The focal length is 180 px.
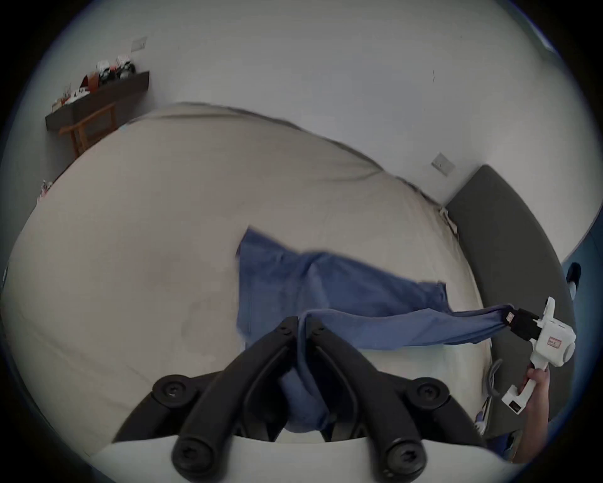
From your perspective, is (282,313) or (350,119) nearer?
(282,313)

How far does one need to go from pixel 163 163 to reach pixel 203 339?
0.490 meters

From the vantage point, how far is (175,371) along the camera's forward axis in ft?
0.547

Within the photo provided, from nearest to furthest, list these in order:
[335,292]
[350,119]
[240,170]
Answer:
1. [335,292]
2. [240,170]
3. [350,119]

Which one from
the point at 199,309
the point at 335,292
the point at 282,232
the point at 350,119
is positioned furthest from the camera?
the point at 350,119

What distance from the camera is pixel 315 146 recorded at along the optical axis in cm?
76.4

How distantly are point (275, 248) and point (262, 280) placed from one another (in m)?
0.073

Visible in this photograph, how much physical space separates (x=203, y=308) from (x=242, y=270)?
0.304 feet

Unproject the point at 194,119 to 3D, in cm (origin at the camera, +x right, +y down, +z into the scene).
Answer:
(-49.4, -56.6, 59.7)

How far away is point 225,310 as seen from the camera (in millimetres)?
254

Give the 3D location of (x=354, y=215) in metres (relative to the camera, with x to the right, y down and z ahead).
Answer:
(0.161, -0.082, 0.526)

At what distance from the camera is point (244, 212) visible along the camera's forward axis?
386 mm

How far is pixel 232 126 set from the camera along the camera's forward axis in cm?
64.2

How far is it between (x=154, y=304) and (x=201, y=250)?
13.1cm

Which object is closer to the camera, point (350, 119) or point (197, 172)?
point (197, 172)

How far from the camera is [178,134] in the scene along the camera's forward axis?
496mm

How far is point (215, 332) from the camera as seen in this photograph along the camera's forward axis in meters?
0.227

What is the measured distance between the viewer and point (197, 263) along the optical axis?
28.0 cm

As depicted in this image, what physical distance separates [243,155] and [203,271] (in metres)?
0.419

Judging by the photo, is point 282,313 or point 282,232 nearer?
point 282,313

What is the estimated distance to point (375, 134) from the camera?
81.1 centimetres

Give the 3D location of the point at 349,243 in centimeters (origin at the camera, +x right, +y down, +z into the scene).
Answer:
(12.2, 0.4, 44.3)

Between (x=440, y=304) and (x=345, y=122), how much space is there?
36.45 inches
